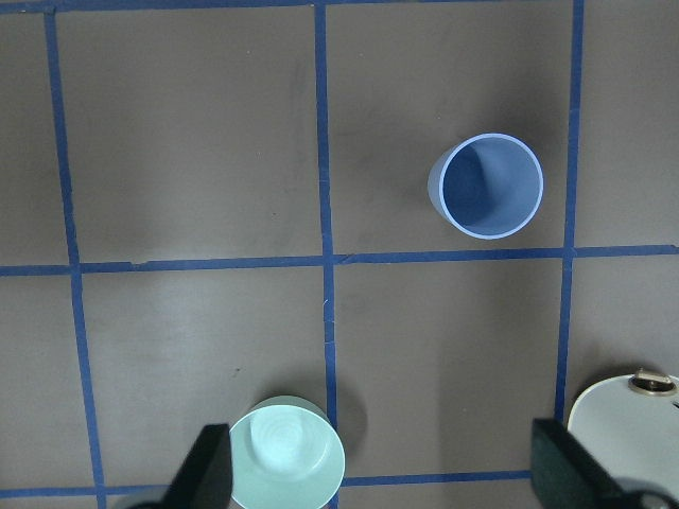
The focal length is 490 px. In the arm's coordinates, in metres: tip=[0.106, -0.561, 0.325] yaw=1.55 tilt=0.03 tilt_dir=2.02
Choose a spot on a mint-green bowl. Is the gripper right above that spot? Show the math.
Mint-green bowl: at (285, 456)
Going straight down, the gripper lands at: (347, 280)
Offset right in the image ≈ -0.068 m
Offset up in the image ≈ -0.184 m
Image right, in the arm's axes = (cos(yaw), sin(yaw)) = (cos(1.55), sin(1.55)) = (0.021, 1.000)
Image up, in the arm's axes = (-sin(yaw), cos(yaw)) = (-1.000, 0.021)
Move = offset right * image right + offset up * image up = -0.068 * (0.021, 1.000) + (-0.184) * (-1.000, 0.021) = (0.183, -0.072) m
Goal = tip + move = (0.106, -0.561) + (0.183, -0.072) = (0.289, -0.633) m
Distance to move = sqrt(0.183^2 + (-0.072)^2) = 0.197 m
Lined up (within 0.02 m)? 0.197 >= 0.02, so no
